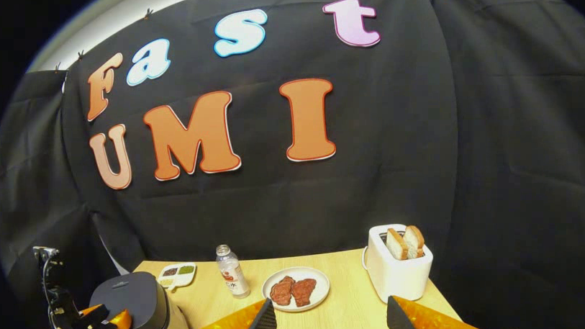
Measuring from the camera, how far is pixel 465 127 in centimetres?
67.8

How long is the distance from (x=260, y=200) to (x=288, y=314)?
439 millimetres

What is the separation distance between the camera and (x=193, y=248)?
84.5 cm

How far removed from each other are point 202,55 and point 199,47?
52mm

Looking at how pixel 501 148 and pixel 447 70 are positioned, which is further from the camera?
pixel 447 70

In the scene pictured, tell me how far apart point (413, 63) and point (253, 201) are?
0.817 m

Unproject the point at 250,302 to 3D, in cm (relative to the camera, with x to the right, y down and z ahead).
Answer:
(-13.8, 44.0, 54.9)

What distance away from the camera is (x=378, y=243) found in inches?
19.93

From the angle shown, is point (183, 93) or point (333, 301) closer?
point (333, 301)

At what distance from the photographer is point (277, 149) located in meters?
0.760

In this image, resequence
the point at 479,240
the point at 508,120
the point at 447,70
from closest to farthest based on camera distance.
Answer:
the point at 508,120 < the point at 479,240 < the point at 447,70

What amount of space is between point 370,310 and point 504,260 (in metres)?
0.507

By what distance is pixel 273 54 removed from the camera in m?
0.708

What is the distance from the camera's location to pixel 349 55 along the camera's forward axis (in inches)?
27.93

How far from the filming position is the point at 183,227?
830mm

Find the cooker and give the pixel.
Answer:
(133,299)

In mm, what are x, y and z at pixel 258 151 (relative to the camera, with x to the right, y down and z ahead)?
(-113, -50, 763)

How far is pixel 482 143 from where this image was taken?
60.1 centimetres
